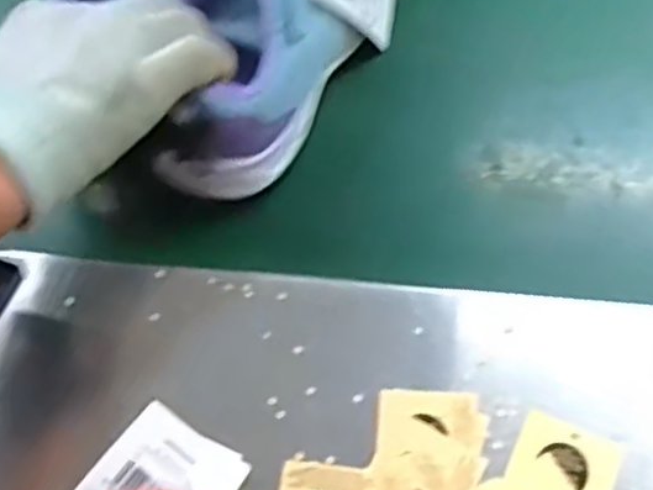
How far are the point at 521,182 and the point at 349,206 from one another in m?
0.10

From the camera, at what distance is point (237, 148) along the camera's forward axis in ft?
1.36

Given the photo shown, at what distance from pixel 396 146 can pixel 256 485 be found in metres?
0.20

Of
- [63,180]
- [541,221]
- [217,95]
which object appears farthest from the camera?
[541,221]

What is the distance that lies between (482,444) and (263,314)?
0.12 m

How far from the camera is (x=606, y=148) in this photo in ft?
1.48

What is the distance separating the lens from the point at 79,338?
0.43m

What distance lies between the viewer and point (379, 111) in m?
0.47

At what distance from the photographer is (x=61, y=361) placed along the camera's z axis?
43.5 centimetres

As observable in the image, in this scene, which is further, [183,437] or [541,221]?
[541,221]

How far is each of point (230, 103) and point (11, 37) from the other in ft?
0.32

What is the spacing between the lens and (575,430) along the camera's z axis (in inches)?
14.44

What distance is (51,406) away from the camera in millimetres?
438

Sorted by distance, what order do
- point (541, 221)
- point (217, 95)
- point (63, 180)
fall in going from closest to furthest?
point (63, 180), point (217, 95), point (541, 221)

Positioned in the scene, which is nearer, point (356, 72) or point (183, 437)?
point (183, 437)

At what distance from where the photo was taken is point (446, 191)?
1.497 feet

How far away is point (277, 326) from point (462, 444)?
0.10 metres

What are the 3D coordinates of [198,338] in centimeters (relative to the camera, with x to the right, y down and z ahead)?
(-6.0, 4.4, 40.5)

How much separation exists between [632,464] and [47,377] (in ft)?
0.93

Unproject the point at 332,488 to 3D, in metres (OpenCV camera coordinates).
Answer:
(0.003, 0.105, 0.369)

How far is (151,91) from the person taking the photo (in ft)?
1.21

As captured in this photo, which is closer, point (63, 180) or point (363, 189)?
point (63, 180)

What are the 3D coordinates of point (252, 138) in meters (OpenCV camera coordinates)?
(-0.036, -0.053, 0.418)
